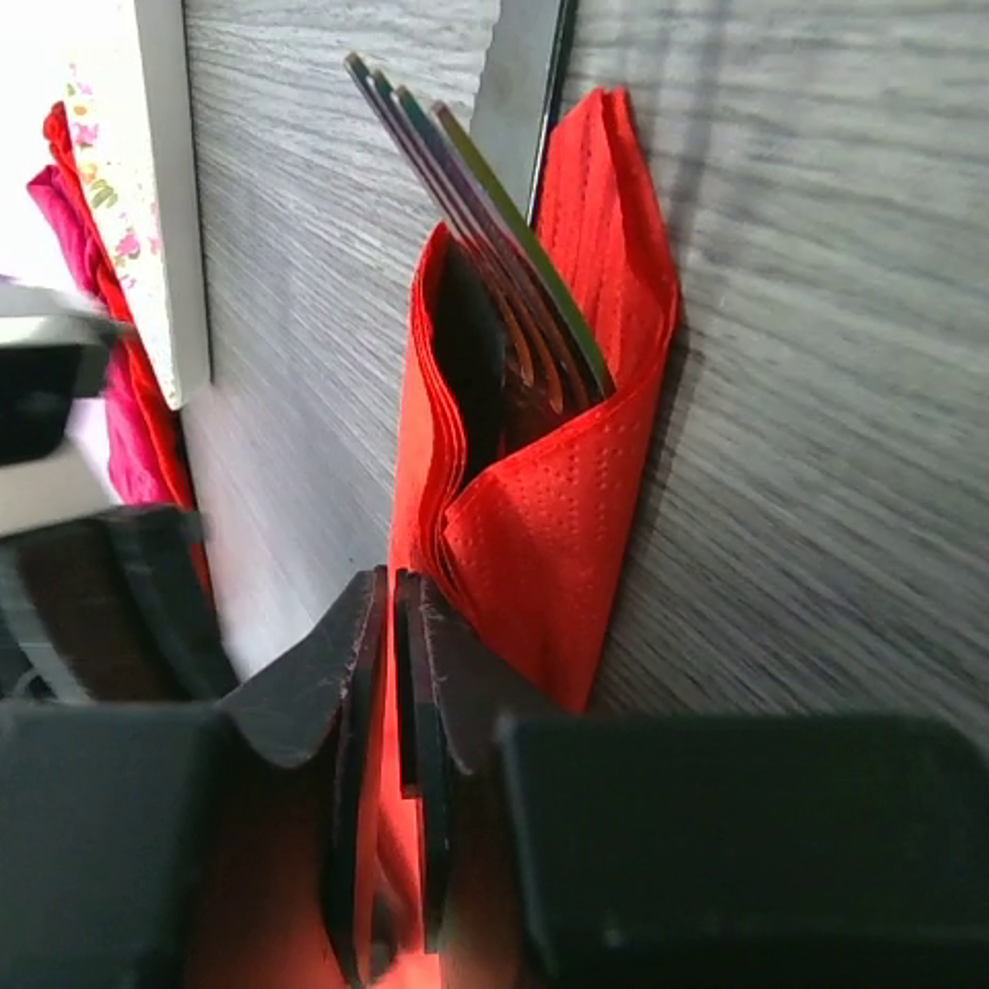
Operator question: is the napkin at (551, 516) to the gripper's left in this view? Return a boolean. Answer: false
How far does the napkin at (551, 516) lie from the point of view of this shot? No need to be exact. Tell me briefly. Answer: It's 10 cm away.
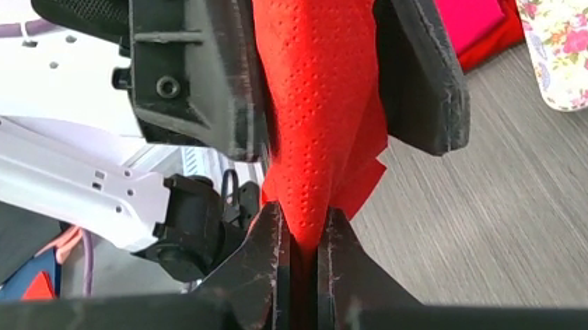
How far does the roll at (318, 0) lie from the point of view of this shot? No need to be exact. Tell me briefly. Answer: It's 10 cm away.
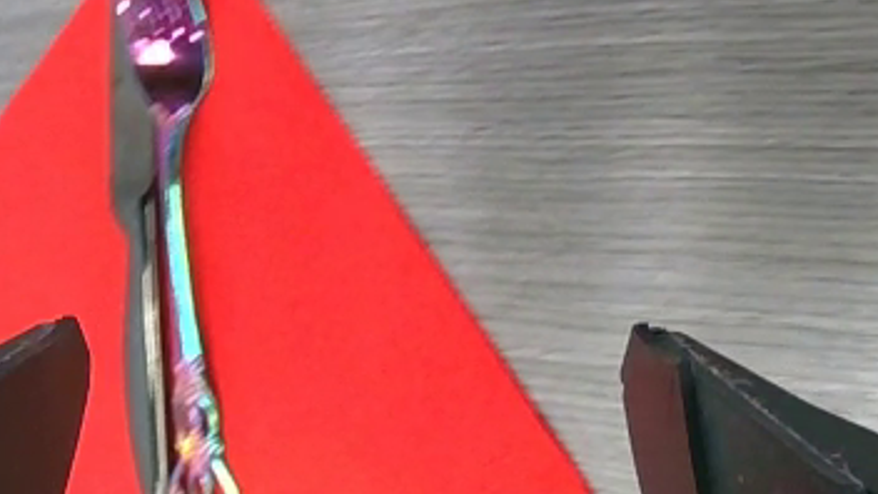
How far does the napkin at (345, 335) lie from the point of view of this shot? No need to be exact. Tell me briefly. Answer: It's 27 cm away.
